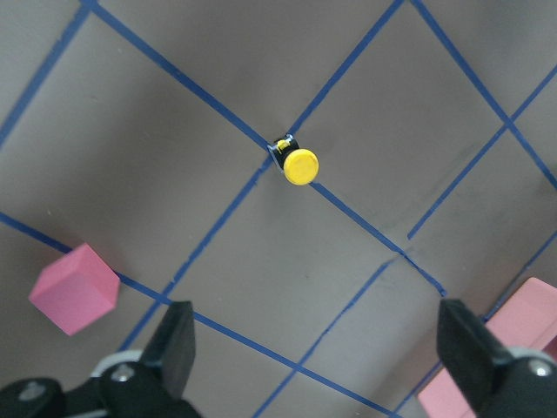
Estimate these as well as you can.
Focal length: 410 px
Input: how far away is the pink cube at 74,292 from the camera in this shot
Output: The camera is 42.8 cm from the pink cube at 74,292.
Input: Where's the pink cube at 74,292 relative to the claw, left or right?
Output: My answer: left.
